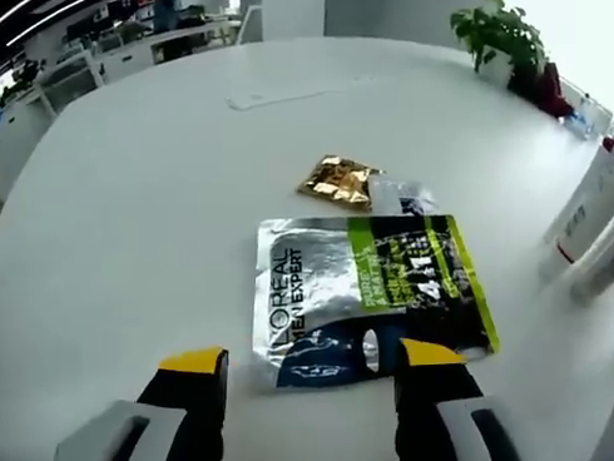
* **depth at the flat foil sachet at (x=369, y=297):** 0.160 m
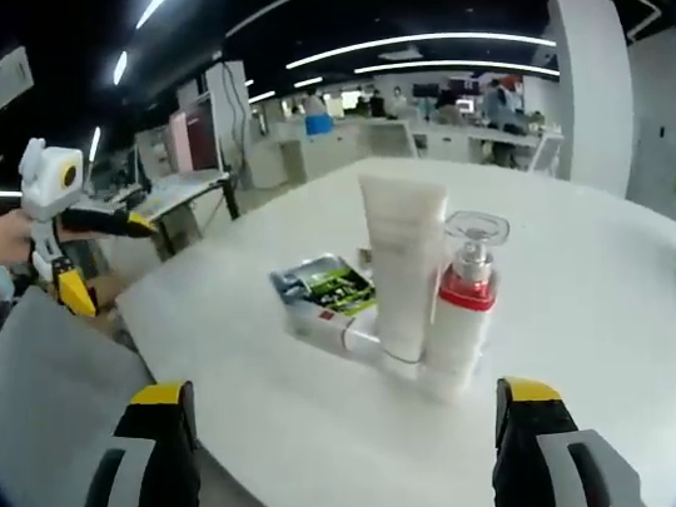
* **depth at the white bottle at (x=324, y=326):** 0.280 m
